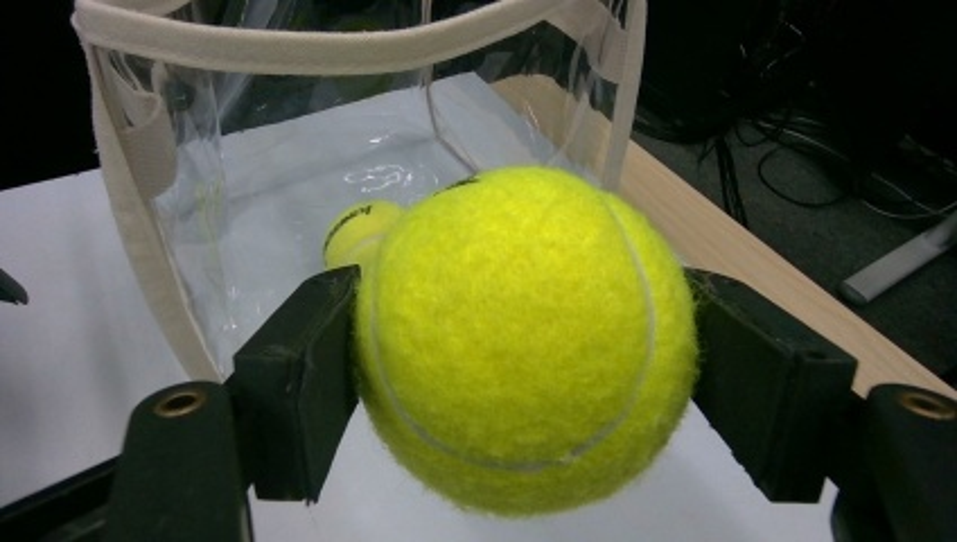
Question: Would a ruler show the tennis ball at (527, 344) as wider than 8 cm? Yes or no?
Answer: No.

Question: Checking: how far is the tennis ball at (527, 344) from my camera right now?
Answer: Roughly 5.8 cm.

